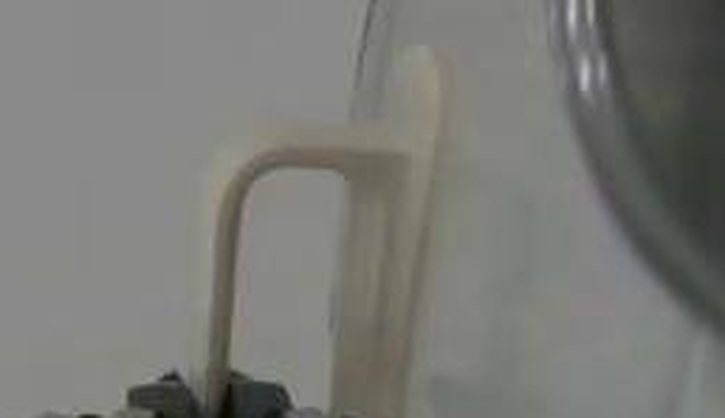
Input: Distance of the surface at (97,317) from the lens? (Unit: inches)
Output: It's roughly 20.7 inches from the lens.
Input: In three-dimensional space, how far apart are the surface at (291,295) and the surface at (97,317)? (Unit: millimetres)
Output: ~114 millimetres
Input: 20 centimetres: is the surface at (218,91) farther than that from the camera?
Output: yes
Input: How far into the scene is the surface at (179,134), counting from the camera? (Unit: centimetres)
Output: Roughly 49.9 centimetres from the viewpoint.
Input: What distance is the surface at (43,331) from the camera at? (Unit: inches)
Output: Roughly 20.6 inches from the viewpoint.
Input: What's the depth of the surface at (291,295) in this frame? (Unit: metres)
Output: Roughly 0.547 metres.
